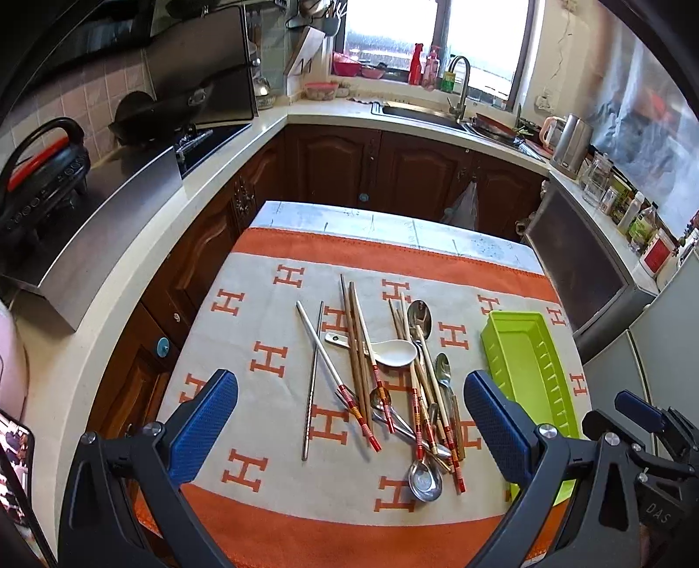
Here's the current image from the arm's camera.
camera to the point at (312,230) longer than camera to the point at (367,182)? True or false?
False.
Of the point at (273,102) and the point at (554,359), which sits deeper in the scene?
point at (273,102)
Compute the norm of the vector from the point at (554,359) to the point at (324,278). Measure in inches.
15.5
